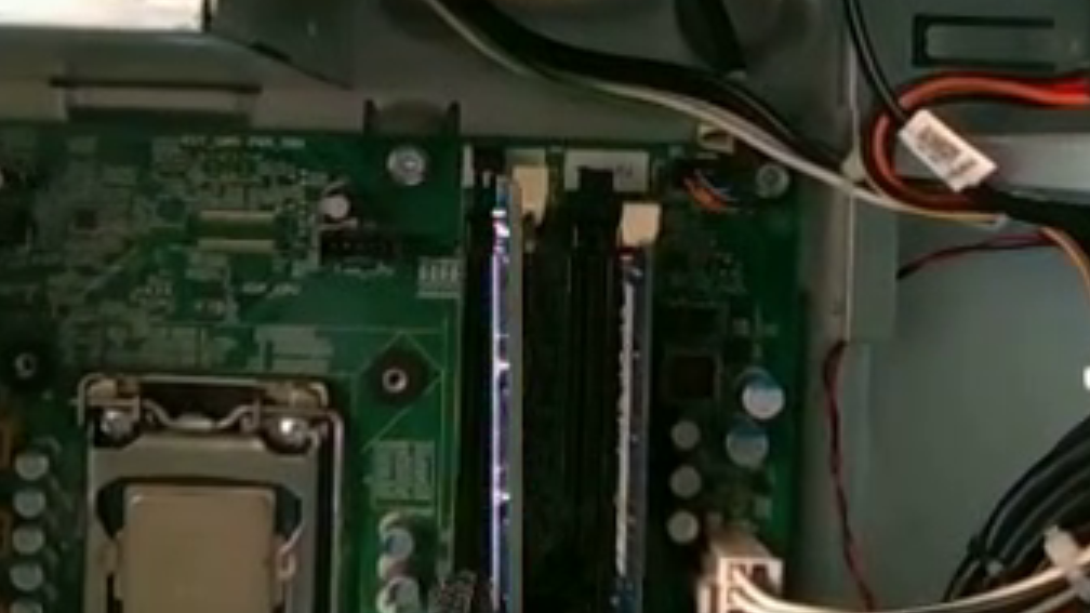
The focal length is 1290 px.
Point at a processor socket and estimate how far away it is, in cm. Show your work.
Pixel: (209, 507)
Edges: (88, 541), (321, 548)
Span in pixels = sqrt((321 - 88)**2 + (548 - 541)**2) = 233 px
Real span ~ 4.6 cm
Distance from the camera = focal length * real span / span in pixels = 1290 * 4.6 / 233 = 25.5 cm
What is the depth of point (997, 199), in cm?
19.7
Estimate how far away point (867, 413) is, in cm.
27.1
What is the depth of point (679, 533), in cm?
24.6
